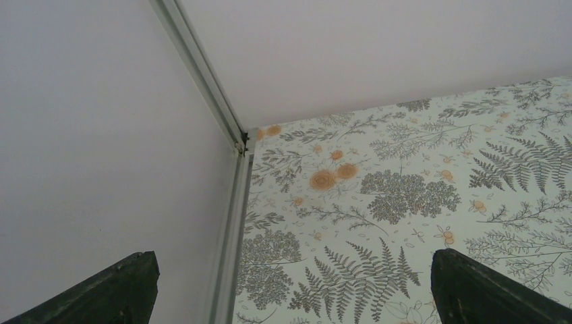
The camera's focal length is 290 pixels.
Are the camera and the point at (x=332, y=48) separated by more than 700 mm?

No.

Between the point at (x=409, y=44) and the point at (x=260, y=186), how far is it, in mm?

330

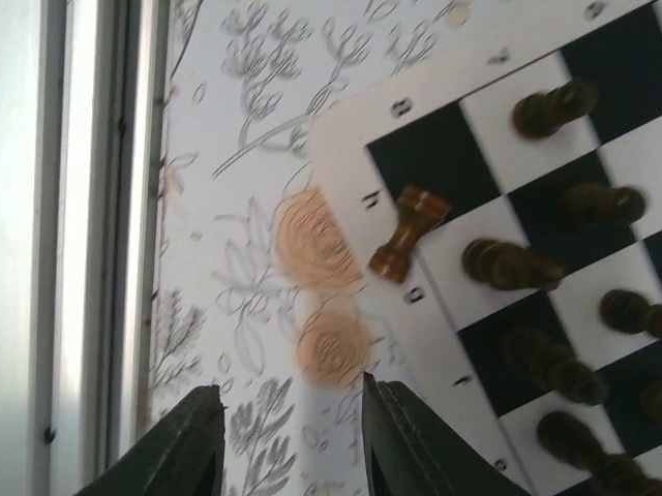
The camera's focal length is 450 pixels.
Are the camera and the point at (x=535, y=316) separated by more than 69 mm?

Yes.

Between the point at (x=535, y=316) and the point at (x=231, y=311), how far is it, in mm?

111

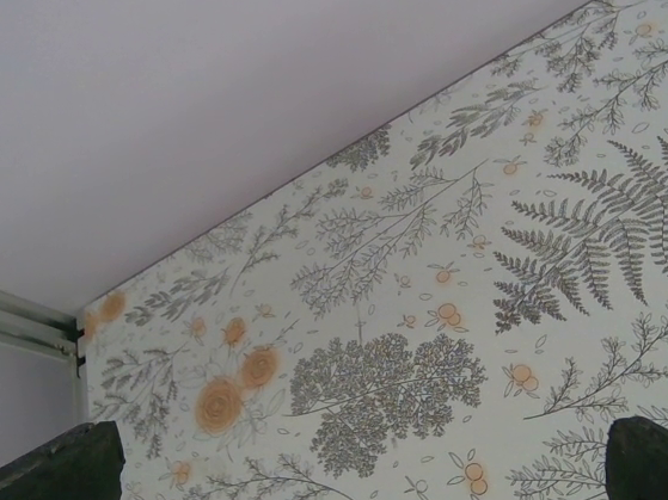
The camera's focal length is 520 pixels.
Are the camera and the point at (x=463, y=285) separated by more than 100 mm?

Yes.

Between the point at (x=129, y=430) and the point at (x=524, y=34), how far is it, in mm?

433

